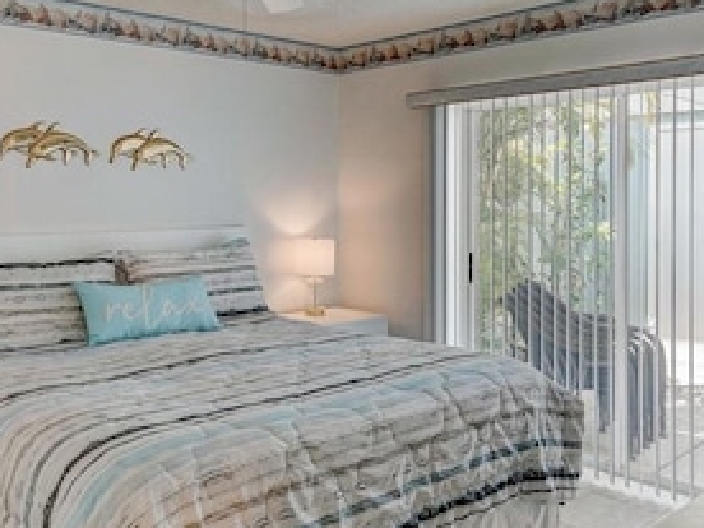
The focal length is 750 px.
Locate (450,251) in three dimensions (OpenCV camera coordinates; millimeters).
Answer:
(549, -91, 4637)

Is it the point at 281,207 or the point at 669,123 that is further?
the point at 281,207

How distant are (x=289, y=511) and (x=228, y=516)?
202 millimetres

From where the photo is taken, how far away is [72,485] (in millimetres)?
1888

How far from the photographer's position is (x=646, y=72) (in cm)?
374

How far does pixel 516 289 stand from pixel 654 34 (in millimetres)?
1470

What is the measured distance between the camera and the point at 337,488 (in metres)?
2.22

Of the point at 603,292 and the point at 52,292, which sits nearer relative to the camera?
the point at 52,292

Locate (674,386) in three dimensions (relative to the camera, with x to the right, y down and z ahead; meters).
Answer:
(1.46, 0.55, 3.87)

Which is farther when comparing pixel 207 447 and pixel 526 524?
pixel 526 524

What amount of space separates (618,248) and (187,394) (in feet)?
7.95

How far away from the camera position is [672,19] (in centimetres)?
374

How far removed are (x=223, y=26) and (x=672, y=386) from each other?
303 centimetres

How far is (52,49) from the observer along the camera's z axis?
141 inches

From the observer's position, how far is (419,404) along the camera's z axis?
256 cm

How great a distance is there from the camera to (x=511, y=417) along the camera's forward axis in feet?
9.40

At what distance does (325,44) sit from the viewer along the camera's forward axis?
4911mm

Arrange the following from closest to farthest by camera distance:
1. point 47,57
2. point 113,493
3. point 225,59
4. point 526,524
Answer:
point 113,493 < point 526,524 < point 47,57 < point 225,59

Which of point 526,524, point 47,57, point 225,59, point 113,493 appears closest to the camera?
point 113,493

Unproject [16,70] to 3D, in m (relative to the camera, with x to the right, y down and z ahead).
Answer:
(-1.67, -0.96, 3.45)

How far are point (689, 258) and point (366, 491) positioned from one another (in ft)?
7.25

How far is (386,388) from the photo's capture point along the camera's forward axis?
2.62m

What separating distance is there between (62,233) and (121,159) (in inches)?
21.0
